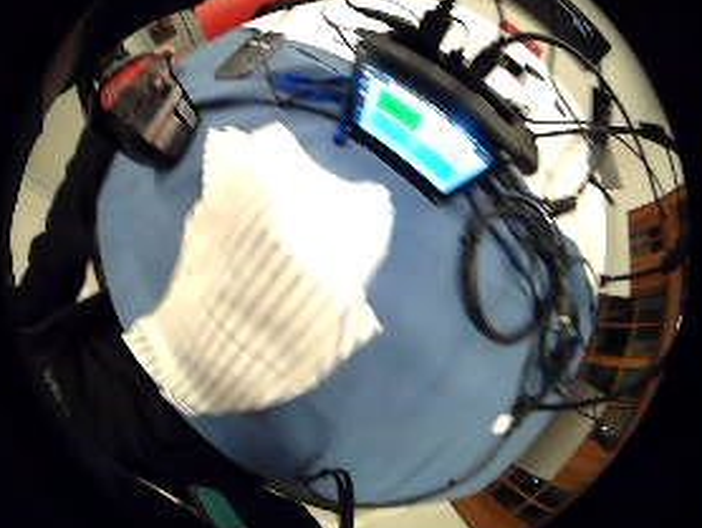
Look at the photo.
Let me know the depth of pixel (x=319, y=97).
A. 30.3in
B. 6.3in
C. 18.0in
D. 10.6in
B
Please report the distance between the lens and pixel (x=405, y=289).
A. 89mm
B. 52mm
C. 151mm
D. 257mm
C
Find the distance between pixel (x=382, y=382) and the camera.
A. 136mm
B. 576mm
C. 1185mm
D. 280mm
A
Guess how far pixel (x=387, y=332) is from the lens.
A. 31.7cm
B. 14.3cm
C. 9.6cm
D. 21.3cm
B
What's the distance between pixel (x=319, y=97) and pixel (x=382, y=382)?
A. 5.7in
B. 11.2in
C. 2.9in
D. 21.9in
B
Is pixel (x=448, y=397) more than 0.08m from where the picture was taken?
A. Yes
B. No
A
